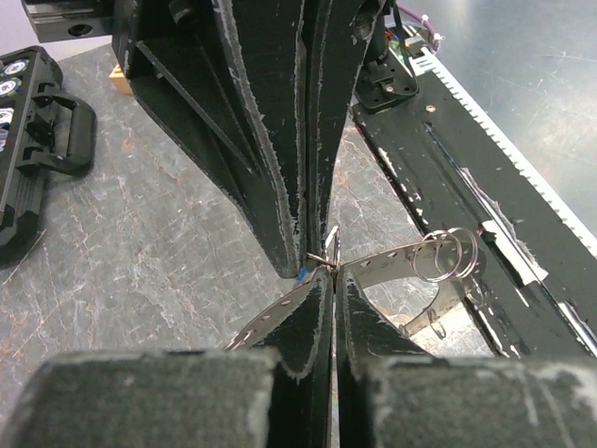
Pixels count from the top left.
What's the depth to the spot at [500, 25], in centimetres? 51.0 centimetres
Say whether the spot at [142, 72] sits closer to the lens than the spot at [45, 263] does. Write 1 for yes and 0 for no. 1
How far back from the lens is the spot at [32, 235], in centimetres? 46.0 centimetres
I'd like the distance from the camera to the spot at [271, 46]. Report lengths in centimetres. 8.3 centimetres
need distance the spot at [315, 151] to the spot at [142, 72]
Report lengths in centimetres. 5.9 centimetres
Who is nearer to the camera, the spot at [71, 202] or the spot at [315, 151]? The spot at [315, 151]
